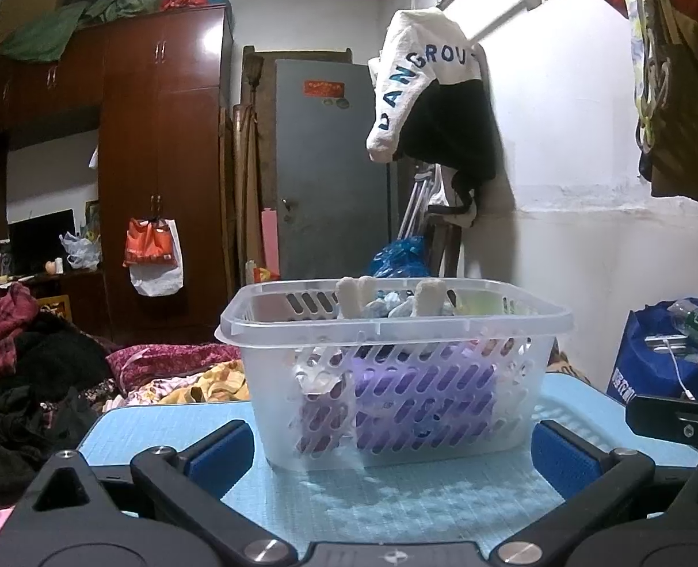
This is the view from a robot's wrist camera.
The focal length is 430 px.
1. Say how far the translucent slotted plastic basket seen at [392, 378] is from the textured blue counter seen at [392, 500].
9.3 cm
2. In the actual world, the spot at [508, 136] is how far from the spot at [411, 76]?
39.3 cm
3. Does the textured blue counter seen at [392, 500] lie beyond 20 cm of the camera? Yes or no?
Yes
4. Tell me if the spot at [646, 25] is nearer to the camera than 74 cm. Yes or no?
Yes
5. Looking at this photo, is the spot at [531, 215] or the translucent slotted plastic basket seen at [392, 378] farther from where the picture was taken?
The spot at [531, 215]
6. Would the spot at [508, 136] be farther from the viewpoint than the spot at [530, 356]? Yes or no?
Yes
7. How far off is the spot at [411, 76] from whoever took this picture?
127.1 cm
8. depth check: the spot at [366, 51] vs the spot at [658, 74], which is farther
The spot at [366, 51]
